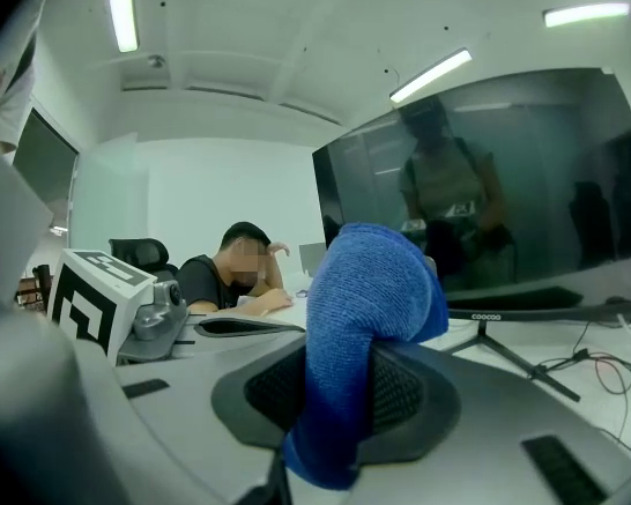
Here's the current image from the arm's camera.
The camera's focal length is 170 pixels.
Query: What is the distance between the camera and the spot at pixel 289,124?
(1) 234.1 cm
(2) 116.9 cm
(3) 468.7 cm
Result: 1
Query: The spot at pixel 245,95 is it farther from camera than the cloth at 368,298?
(1) Yes
(2) No
Result: 1
Query: Roughly how far is the spot at pixel 383,163 from the cloth at 368,298 in the actual scene?
(1) 40.9 cm
(2) 91.7 cm
(3) 61.3 cm
(4) 27.3 cm
Result: 4
Query: distance camera the spot at pixel 222,172
(1) 89.7 cm
(2) 186.3 cm
Result: 2
Query: How far do you reckon the spot at pixel 222,172 is from the spot at pixel 289,124?
(1) 77.6 cm
(2) 133.3 cm
Result: 2
Query: How far back from the spot at pixel 383,163 is the spot at pixel 290,165 along the optical axis?
(1) 402.9 cm
(2) 818.4 cm
(3) 97.6 cm
(4) 198.3 cm
Result: 4
Query: distance from camera to the spot at pixel 313,386?
(1) 8.0 cm
(2) 4.6 cm
(3) 2.6 cm
Result: 1
Query: The spot at pixel 290,165 to the spot at pixel 313,386, how far?
(1) 253.0 cm
(2) 479.0 cm
Result: 1
